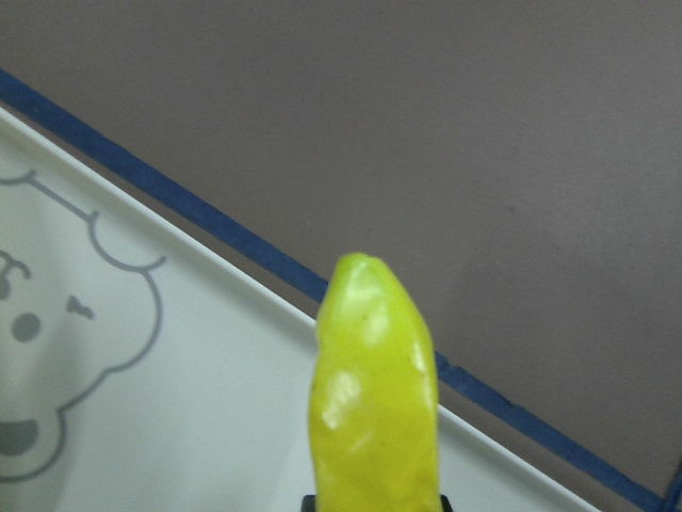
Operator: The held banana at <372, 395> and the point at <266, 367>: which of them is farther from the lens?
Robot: point at <266, 367>
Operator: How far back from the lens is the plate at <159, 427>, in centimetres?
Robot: 18.8
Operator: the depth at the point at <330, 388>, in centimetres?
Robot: 13.8
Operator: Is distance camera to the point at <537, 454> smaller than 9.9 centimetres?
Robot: no
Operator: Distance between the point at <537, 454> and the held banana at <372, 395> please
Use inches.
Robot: 5.3
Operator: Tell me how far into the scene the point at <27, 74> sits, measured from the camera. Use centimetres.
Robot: 18.6
